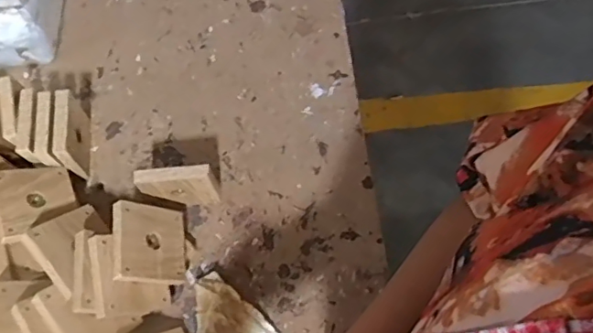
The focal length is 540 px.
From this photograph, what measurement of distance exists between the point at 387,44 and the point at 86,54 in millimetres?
1271

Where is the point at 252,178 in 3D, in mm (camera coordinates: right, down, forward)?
(-56, 15, 680)

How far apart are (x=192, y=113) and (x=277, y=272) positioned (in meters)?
0.25

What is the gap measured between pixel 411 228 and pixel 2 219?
109.9 centimetres

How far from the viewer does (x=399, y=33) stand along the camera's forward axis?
1848 millimetres

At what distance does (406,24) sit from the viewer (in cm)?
185.2

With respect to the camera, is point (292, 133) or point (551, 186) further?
point (292, 133)

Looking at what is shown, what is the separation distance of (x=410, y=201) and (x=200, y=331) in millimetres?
1059

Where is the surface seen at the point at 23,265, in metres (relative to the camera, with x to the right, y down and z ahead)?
(-0.297, 0.108, 0.589)

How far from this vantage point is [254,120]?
718 millimetres

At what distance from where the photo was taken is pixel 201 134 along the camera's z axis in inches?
28.20

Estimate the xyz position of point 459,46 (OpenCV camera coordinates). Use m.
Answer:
(0.563, -0.415, 1.868)

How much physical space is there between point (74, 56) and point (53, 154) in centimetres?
20.2

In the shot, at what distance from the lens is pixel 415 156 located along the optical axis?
1.57m

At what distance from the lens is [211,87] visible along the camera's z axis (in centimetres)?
74.3

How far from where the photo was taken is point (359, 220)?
653mm

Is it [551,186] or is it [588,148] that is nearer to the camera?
[588,148]

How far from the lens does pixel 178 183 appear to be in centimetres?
60.9

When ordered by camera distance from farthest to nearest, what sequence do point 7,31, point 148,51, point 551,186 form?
1. point 148,51
2. point 7,31
3. point 551,186

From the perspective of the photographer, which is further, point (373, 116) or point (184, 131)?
point (373, 116)

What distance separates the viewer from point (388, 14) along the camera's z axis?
184.5 cm

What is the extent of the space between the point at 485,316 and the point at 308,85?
0.52 m

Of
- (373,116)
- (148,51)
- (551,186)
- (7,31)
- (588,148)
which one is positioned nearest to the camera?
(588,148)
